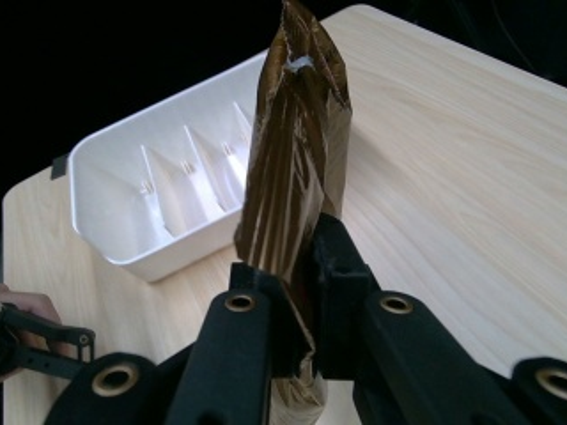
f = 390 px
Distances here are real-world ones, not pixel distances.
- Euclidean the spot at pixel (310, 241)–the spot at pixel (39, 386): 13.9 inches.
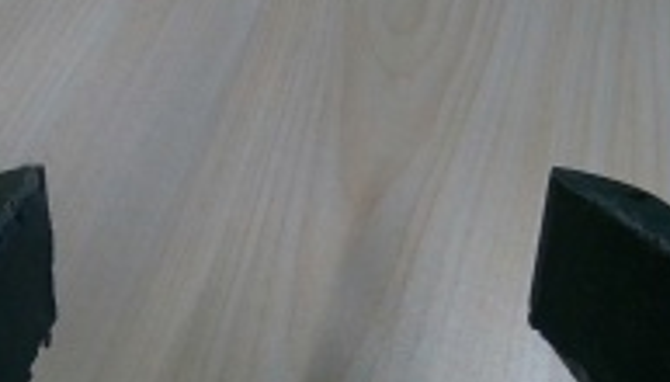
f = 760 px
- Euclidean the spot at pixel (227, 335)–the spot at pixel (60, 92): 2.7 inches.
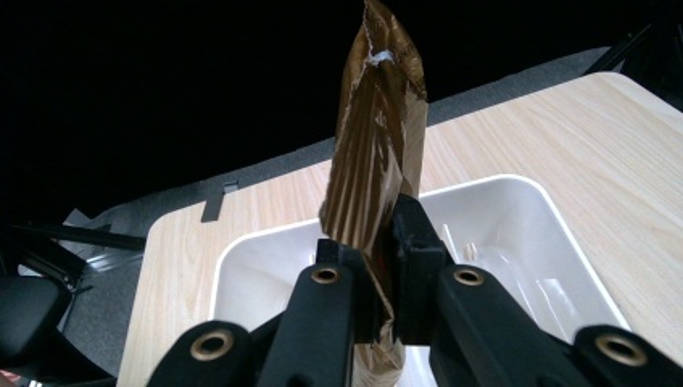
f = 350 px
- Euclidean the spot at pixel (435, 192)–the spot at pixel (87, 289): 57.5 inches.
